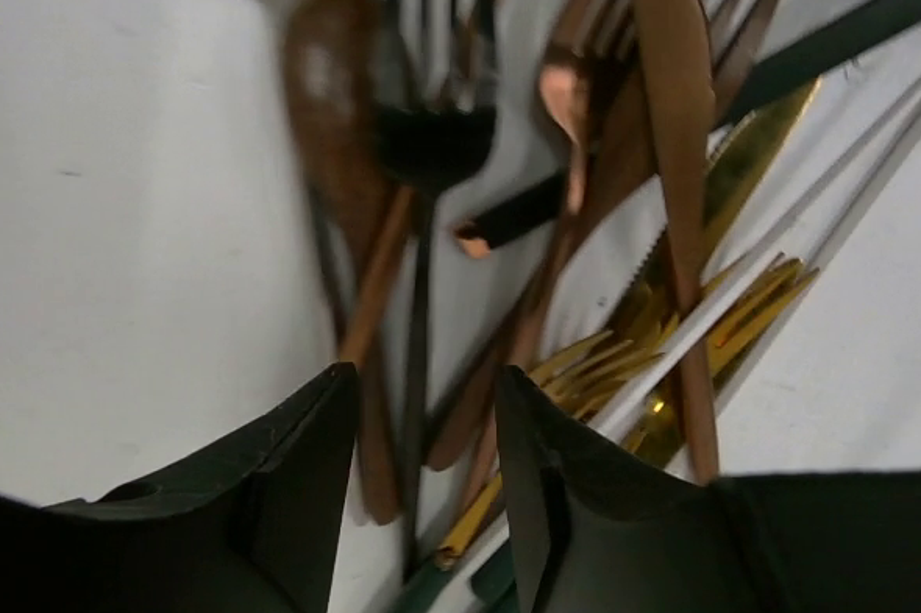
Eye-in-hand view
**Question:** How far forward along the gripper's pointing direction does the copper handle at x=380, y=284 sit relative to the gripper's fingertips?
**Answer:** 1.1 inches

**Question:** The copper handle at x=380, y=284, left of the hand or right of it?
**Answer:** left

